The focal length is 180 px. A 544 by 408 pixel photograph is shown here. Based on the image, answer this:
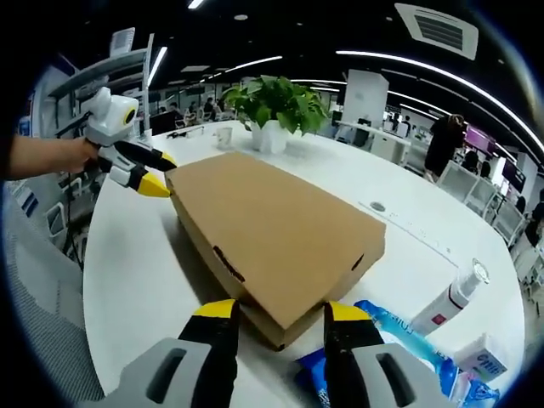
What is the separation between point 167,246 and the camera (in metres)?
0.239

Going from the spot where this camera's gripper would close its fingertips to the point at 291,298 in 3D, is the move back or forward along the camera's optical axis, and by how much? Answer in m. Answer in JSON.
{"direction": "back", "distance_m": 0.033}

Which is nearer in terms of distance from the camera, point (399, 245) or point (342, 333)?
point (342, 333)

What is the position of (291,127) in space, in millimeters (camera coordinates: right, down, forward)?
(39, -306, 547)

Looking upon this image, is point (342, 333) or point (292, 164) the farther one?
point (292, 164)

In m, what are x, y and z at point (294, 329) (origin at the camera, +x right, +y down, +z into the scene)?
(0.009, 0.066, 0.092)

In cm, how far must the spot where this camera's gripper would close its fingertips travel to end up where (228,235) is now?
6.6

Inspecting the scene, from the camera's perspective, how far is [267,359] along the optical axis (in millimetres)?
134

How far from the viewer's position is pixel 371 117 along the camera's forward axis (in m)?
4.225

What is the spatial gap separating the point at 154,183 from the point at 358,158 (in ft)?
2.547

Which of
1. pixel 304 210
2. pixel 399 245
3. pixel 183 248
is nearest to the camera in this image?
pixel 304 210

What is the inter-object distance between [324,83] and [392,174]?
5.963 m

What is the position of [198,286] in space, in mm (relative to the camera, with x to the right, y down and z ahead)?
(-100, 84, 193)

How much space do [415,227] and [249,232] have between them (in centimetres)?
38.9

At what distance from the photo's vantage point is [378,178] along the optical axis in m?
0.554

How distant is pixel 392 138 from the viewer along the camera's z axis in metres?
2.281

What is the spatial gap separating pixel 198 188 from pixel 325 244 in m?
0.151

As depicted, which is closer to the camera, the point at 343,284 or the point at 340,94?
the point at 343,284

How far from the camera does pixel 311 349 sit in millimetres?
145

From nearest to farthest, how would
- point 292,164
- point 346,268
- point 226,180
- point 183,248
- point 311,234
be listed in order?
point 346,268
point 311,234
point 226,180
point 183,248
point 292,164

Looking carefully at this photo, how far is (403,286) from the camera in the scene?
8.21 inches

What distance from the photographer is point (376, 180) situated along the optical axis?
526 millimetres

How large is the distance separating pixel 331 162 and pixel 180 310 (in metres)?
0.622

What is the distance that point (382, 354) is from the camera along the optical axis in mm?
48

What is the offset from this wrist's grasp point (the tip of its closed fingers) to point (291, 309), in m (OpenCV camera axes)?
(-0.005, -0.005, -0.038)

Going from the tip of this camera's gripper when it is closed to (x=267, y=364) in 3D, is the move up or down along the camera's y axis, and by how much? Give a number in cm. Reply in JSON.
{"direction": "down", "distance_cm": 8.4}

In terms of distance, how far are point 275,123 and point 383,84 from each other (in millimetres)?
5830
